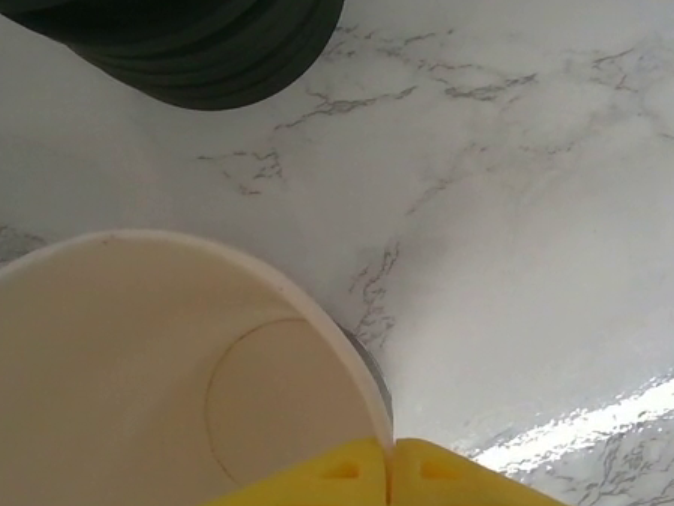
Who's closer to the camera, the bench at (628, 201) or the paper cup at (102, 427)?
paper cup
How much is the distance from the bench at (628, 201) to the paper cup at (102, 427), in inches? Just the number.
6.7
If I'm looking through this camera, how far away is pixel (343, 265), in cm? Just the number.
19.8
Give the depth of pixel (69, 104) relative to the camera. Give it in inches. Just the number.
8.1
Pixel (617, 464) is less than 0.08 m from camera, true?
no
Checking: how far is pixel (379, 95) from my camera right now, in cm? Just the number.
19.5
